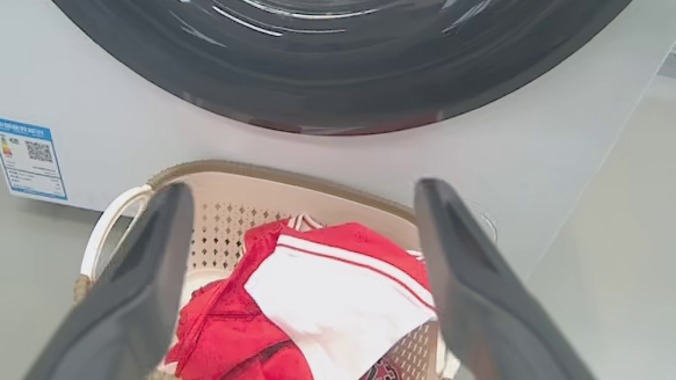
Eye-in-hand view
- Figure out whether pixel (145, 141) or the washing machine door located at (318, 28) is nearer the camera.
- the washing machine door located at (318, 28)
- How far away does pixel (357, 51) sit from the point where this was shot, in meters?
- 0.389 meters
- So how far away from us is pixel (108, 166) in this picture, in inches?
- 19.2 inches
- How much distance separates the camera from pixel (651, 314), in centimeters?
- 65.0 centimeters
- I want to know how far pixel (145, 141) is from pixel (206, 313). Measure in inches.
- 6.3 inches
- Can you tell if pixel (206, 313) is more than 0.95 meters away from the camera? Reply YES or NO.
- NO
